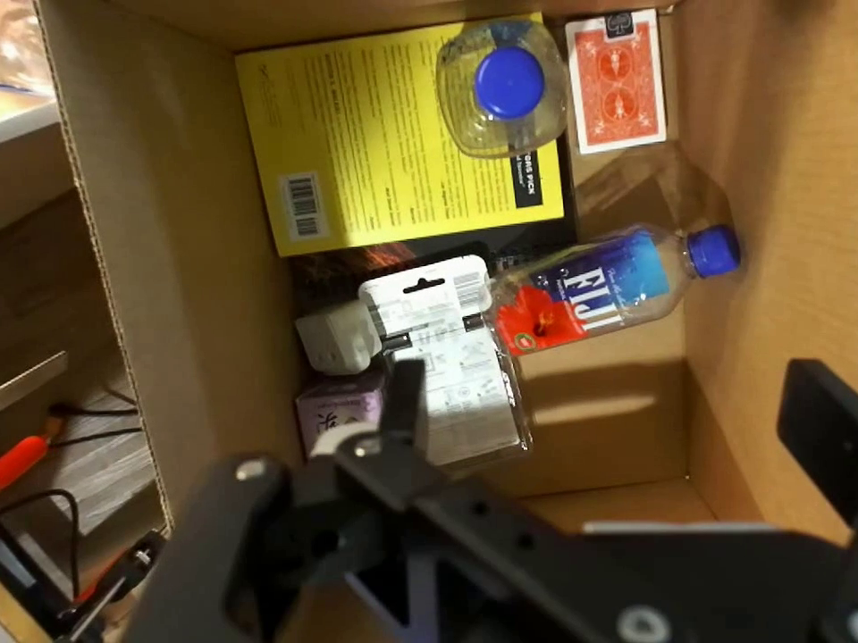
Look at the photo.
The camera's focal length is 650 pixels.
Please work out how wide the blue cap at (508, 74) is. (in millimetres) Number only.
30
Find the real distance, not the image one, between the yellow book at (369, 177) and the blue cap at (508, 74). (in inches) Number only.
7.9
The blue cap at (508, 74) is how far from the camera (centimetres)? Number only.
28.2
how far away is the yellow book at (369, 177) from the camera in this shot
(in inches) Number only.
18.2
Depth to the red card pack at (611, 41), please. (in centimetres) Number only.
47.0
